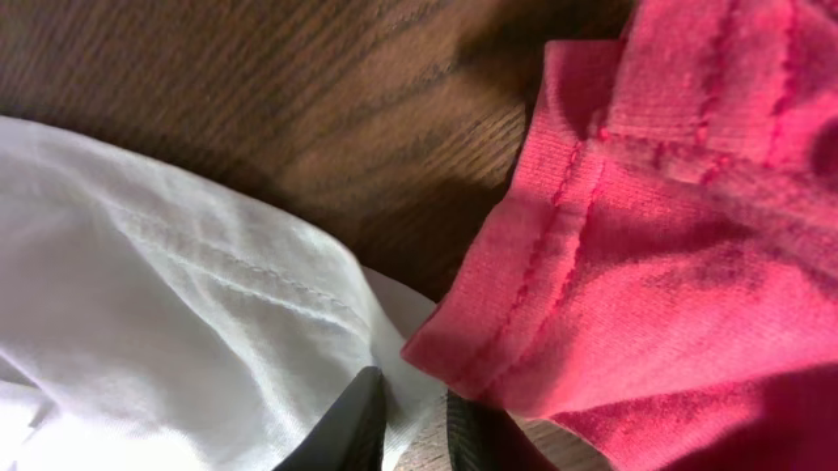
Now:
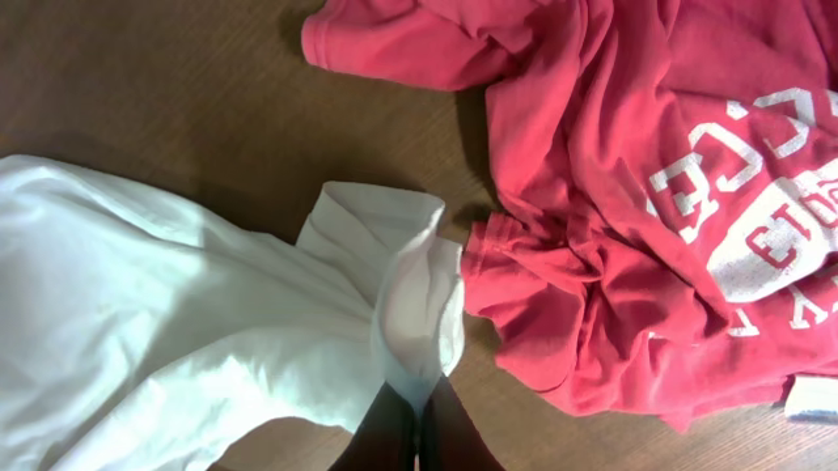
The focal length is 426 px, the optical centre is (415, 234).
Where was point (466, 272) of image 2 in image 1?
[508, 286]
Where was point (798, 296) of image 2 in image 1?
out of view
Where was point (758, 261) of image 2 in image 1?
out of view
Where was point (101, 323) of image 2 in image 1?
out of view
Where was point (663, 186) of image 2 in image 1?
out of view
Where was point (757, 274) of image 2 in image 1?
out of view
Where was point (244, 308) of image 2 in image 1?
out of view
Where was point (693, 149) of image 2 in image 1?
out of view
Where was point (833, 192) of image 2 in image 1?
out of view
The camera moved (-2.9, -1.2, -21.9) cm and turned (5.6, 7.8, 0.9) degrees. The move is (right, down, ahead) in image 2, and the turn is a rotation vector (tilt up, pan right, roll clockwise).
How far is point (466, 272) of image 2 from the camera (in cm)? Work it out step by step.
Match in image 1: (508, 286)
Lens distortion: small
With the camera's turn undone = (508, 286) rotated by (-5.6, -7.8, -0.9) degrees = (451, 326)
Shift in y = 326 - 272 = 54 px
Pixels from centre = 326 - 234 = 92 px
Depth = (focal length * move down - pixels from centre * move ahead) / shift = (426 * (-1.2) - 92 * (-21.9)) / 54 = (-511.2 - (-2014.8)) / 54 = 1503.6 / 54 = 27.8 cm
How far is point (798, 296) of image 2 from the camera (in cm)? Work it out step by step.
Match in image 1: out of view, so can't triangulate
Depth ~ 27.0 cm
